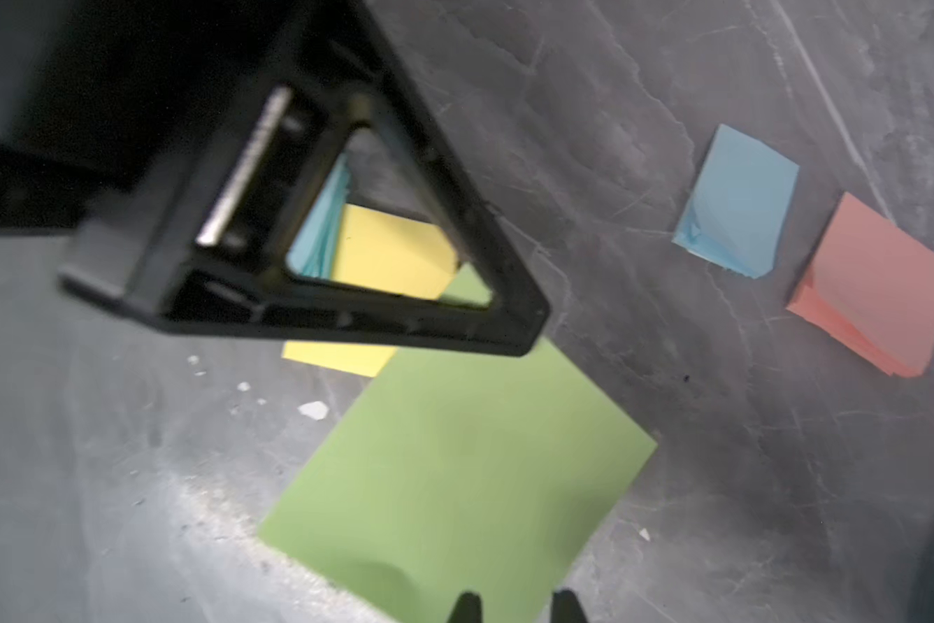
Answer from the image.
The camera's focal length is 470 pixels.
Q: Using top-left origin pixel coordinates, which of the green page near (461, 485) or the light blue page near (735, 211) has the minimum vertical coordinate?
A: The light blue page
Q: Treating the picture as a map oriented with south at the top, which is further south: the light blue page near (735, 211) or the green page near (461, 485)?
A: The light blue page
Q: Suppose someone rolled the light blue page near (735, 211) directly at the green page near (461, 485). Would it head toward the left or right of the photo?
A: Left
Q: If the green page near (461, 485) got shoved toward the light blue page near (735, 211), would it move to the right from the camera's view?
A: Yes
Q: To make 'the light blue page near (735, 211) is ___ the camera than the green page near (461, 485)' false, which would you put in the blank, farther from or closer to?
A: Closer to
